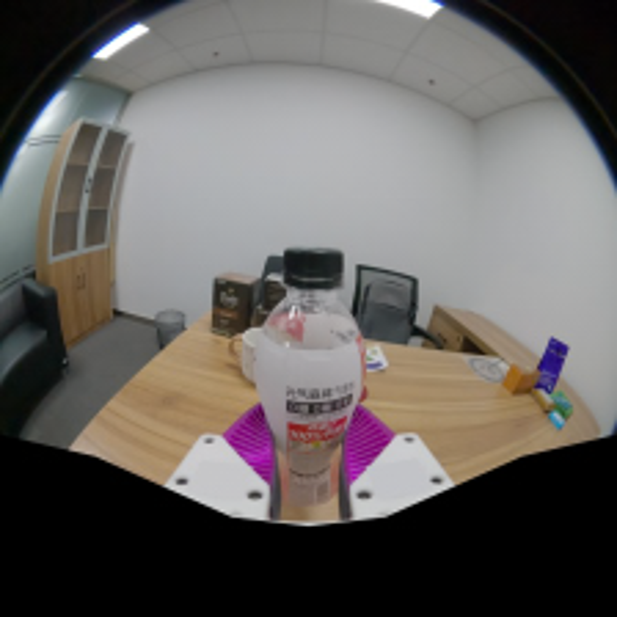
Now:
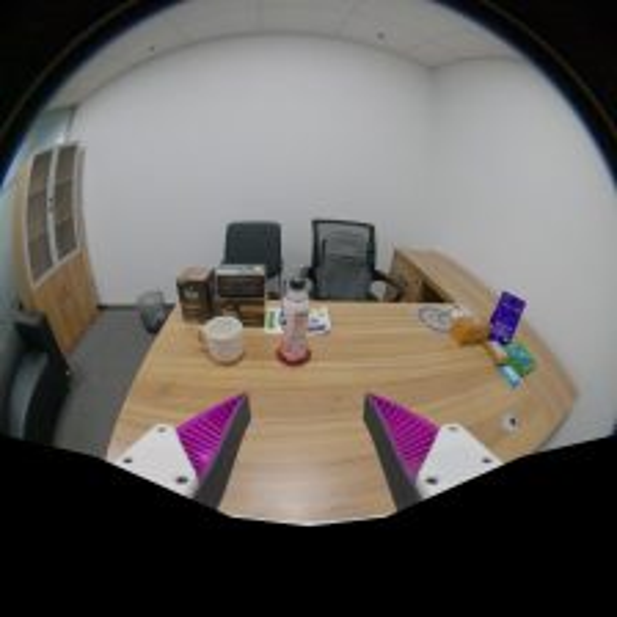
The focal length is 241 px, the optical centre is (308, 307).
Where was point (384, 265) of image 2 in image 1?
[422, 321]
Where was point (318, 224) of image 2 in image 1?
[361, 270]
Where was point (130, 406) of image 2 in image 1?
[119, 407]
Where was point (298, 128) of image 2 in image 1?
[351, 170]
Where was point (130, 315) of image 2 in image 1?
[146, 329]
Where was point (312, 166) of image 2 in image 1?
[360, 212]
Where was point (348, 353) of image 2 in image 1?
[408, 395]
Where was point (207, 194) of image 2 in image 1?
[251, 222]
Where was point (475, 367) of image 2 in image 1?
[527, 414]
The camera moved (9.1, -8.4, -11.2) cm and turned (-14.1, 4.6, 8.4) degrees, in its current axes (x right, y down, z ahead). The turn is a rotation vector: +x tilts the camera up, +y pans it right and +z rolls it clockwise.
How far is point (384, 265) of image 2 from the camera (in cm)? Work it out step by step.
In image 1: (422, 321)
Lens distortion: too large to triangulate
Depth by eye ≈ 204.5 cm
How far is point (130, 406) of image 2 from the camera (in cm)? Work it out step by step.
In image 1: (119, 407)
Lens distortion: too large to triangulate
Depth by eye ≈ 39.5 cm
